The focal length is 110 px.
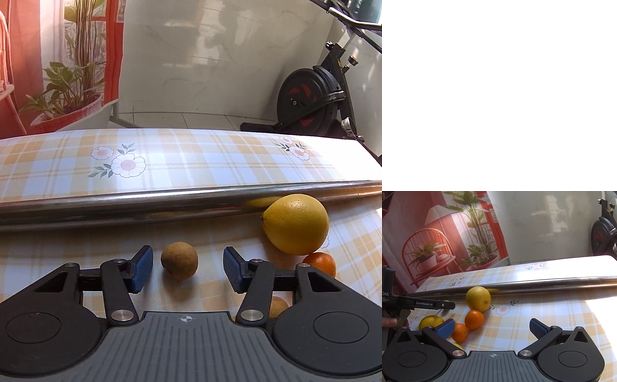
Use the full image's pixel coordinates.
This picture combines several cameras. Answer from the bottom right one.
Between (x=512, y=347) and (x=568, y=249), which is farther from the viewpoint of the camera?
(x=568, y=249)

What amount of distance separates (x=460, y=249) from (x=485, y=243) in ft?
0.761

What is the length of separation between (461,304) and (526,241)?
3.752 feet

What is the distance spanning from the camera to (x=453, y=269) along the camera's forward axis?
930 mm

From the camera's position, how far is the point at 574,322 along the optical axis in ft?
0.537

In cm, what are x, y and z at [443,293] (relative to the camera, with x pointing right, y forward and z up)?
(-17.9, 33.6, -2.0)

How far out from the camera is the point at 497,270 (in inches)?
15.51

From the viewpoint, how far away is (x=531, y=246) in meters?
1.230

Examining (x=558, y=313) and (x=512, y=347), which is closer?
(x=512, y=347)

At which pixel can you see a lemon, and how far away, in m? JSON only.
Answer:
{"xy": [430, 321], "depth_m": 0.207}

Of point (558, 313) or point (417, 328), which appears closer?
point (558, 313)

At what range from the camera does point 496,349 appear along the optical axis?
0.569ft

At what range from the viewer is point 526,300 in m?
0.242

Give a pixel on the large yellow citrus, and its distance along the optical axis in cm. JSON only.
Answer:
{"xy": [478, 298], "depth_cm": 22.6}

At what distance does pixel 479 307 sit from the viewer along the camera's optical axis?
0.228 m

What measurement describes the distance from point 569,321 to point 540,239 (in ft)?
3.936

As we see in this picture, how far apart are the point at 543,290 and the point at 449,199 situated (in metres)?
0.958

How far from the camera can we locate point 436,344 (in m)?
0.061

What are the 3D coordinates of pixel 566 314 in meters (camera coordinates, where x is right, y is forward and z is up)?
(0.125, 0.181, -0.050)
